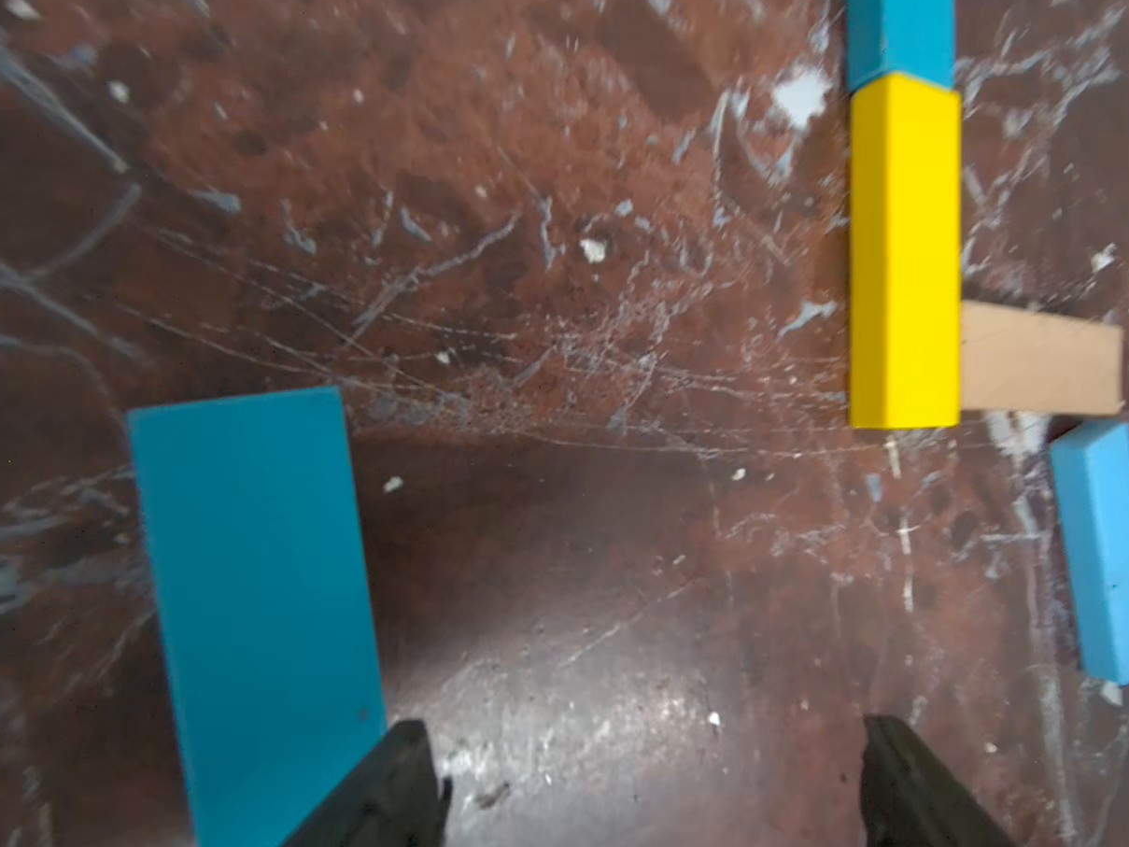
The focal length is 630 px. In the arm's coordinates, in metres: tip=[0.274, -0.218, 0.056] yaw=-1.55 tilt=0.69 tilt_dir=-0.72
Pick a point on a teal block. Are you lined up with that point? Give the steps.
Teal block: pixel (260, 597)
Spot straight below the gripper: (538, 647)
Offset right in the image ~ -0.052 m
Offset up in the image ~ 0.020 m
Image right, in the arm's axes = (cos(yaw), sin(yaw)) = (cos(-1.55), sin(-1.55)) = (0.021, -1.000)
Image up, in the arm's axes = (-sin(yaw), cos(yaw)) = (1.000, 0.021)
Move = offset right * image right + offset up * image up = -0.052 * (0.021, -1.000) + 0.020 * (1.000, 0.021) = (0.019, 0.052) m
Target = tip + move = (0.274, -0.218) + (0.019, 0.052) = (0.293, -0.166) m
Distance to move = sqrt(0.019**2 + 0.052**2) = 0.055 m
Lined up (within 0.02 m)? 0.055 >= 0.02, so no
